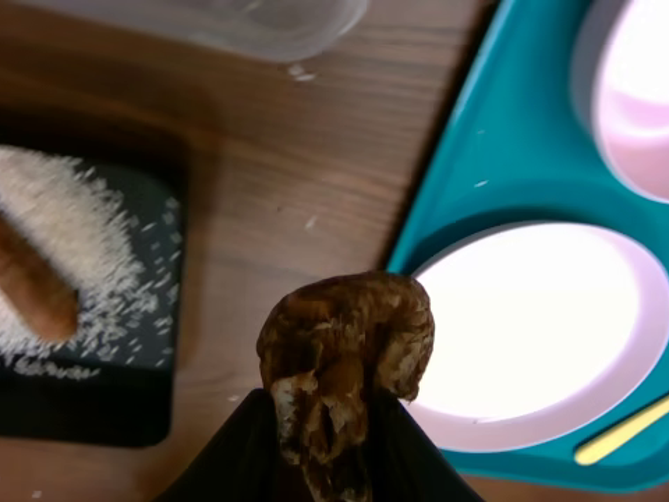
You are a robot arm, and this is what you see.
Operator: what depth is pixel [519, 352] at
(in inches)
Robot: Roughly 12.1 inches from the viewpoint.
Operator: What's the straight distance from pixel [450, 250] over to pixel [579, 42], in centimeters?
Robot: approx 11.2 centimeters
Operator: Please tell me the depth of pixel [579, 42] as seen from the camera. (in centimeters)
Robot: 20.1 centimeters or so.
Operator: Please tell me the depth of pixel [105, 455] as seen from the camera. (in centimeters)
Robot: Pixel [105, 455] sits about 34.0 centimeters away.
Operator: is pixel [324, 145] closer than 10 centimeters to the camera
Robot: no
